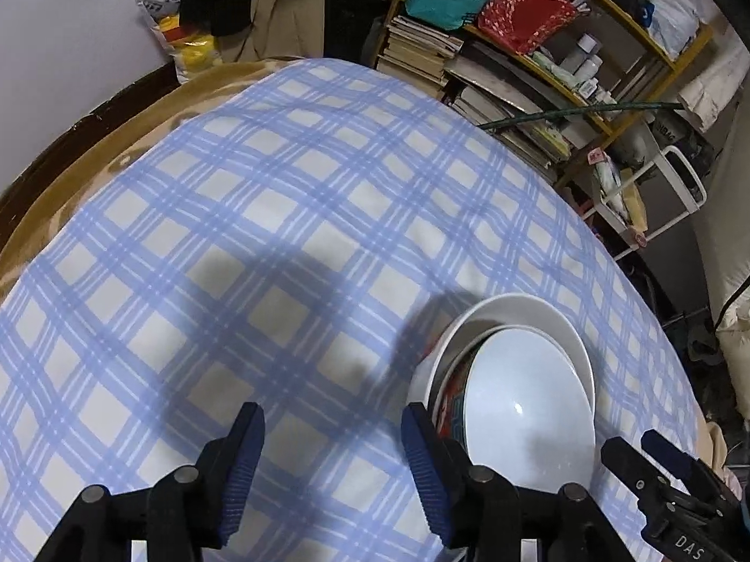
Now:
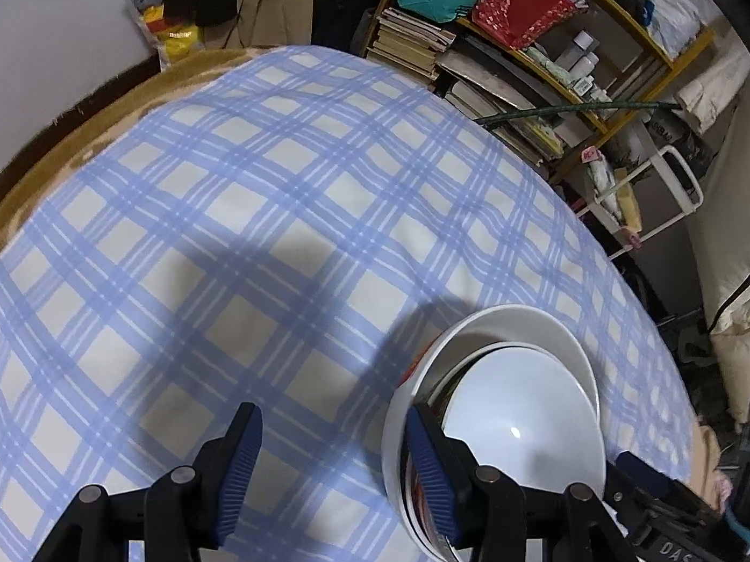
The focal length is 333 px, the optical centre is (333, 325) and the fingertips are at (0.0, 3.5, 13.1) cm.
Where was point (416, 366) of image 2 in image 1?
[432, 349]
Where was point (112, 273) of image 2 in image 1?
[158, 266]
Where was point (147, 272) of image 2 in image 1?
[192, 265]
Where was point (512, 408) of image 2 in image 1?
[514, 384]
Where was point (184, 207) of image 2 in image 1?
[223, 209]
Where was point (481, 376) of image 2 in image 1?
[486, 354]
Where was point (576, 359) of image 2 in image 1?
[573, 346]
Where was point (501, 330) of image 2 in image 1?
[503, 316]
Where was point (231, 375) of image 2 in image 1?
[269, 353]
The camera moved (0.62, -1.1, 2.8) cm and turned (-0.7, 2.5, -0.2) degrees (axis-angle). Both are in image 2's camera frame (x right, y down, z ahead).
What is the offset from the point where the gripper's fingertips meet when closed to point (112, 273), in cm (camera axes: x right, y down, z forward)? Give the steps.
Same point in image 1: (158, 266)
Lens distortion: too large to triangulate
Estimated depth ≈ 16.2 cm
Right of the camera ≈ -13.0 cm
Down from the camera ≈ -3.1 cm
From the fingertips = (right, down, depth) - fingertips = (-13.0, -3.1, 16.2) - (0.0, 3.5, 13.1) = (-13.0, -6.6, 3.1) cm
Would the fingertips close on that exact spot? no
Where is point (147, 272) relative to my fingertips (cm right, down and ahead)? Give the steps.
Same point in image 1: (192, 265)
Lens distortion: too large to triangulate
Estimated depth ≈ 16.6 cm
Right of the camera ≈ -10.6 cm
Down from the camera ≈ -3.0 cm
From the fingertips = (right, down, depth) - fingertips = (-10.6, -3.0, 16.6) - (0.0, 3.5, 13.1) = (-10.6, -6.5, 3.5) cm
Would the fingertips close on that exact spot? no
